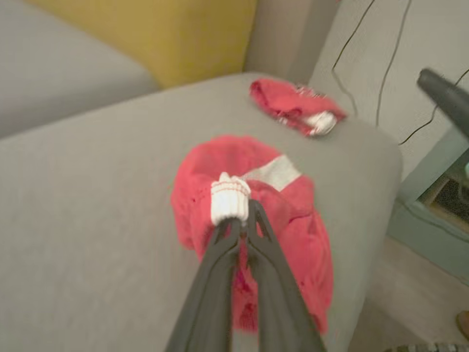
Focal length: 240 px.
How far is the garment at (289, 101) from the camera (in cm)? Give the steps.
Physical size ≈ 18.2 cm
Edge pixels: (252, 82), (334, 125)
Size in pixels = √((334 − 252)² + (125 − 82)²) = 93 px
Depth = focal length × physical size / size in pixels = 240 × 18.2 / 93 = 47.0 cm
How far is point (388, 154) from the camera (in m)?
0.514
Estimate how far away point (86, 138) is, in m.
0.309
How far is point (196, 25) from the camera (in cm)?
60.0
